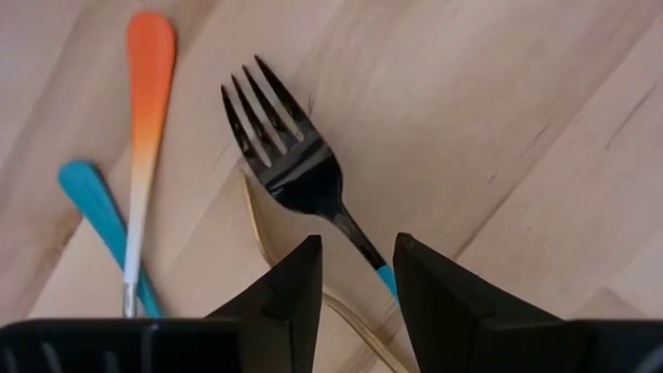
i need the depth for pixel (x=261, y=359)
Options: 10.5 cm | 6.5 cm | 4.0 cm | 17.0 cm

4.0 cm

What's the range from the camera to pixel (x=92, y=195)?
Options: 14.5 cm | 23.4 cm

14.5 cm

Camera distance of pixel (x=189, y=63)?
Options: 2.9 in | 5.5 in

5.5 in

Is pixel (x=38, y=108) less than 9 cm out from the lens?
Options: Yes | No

No

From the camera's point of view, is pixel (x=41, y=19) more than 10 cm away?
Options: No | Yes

Yes

